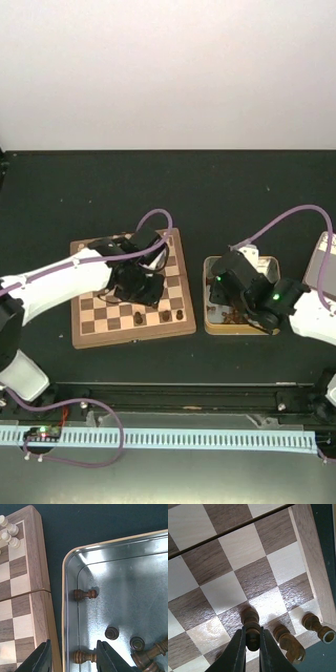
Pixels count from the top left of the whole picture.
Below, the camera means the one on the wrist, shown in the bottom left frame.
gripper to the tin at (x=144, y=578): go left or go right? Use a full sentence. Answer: In this image, the tin at (x=144, y=578) sits on the gripper's right.
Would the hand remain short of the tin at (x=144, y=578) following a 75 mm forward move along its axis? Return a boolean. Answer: True
